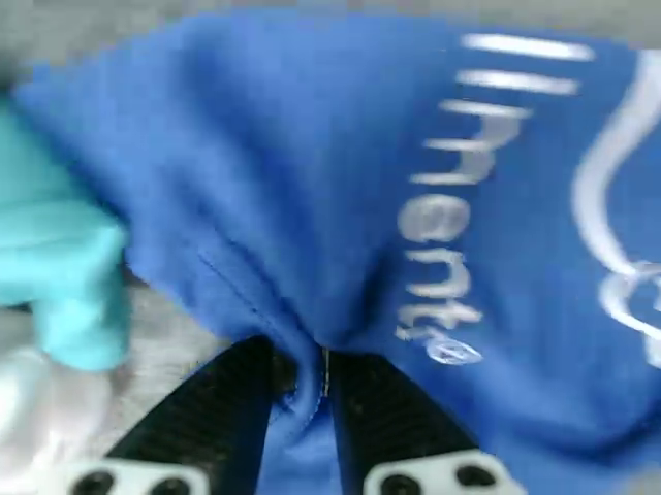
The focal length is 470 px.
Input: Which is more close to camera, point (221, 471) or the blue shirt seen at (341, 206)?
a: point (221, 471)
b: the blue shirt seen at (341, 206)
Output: a: point (221, 471)
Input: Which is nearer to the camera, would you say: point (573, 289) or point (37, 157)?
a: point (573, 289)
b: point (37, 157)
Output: b: point (37, 157)
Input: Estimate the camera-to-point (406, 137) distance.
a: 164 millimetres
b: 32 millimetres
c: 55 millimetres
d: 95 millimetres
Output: d: 95 millimetres
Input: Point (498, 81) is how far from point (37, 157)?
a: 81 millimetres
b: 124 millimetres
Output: a: 81 millimetres
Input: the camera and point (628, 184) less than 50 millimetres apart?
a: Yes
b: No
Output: b: No
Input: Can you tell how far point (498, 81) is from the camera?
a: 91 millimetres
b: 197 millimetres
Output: a: 91 millimetres
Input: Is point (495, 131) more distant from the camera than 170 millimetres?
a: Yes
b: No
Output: b: No
